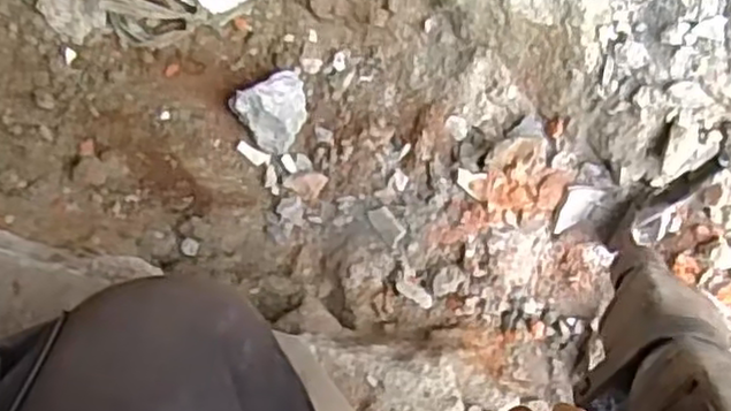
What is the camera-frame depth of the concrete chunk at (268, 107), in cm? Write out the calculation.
Edges: (232, 113), (302, 80)
True span parallel to the image plane ≈ 7.4 cm
Apparent span = √((302 - 232)² + (113 - 80)²) = 77 px
Focal length ≈ 790 px
Distance = focal length · true span / apparent span = 790 · 7.4 / 77 = 75.9 cm
